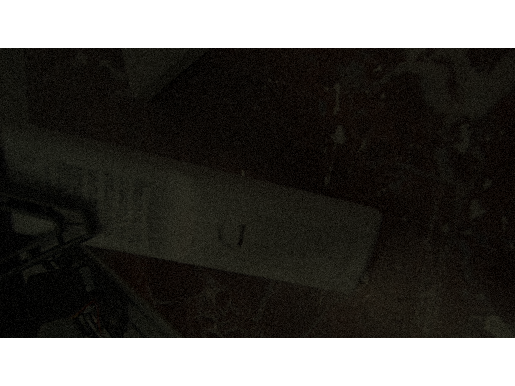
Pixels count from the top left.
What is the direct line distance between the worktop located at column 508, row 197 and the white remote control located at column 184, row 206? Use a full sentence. Between the worktop located at column 508, row 197 and the white remote control located at column 184, row 206, the distance is 15.1 cm.
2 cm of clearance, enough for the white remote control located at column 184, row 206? Nope.
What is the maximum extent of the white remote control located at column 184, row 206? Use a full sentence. Based on the photo, the length of the white remote control located at column 184, row 206 is estimated at 17.4 cm.
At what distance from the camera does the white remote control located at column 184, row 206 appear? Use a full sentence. In camera coordinates, the white remote control located at column 184, row 206 has a depth of 13.5 cm.
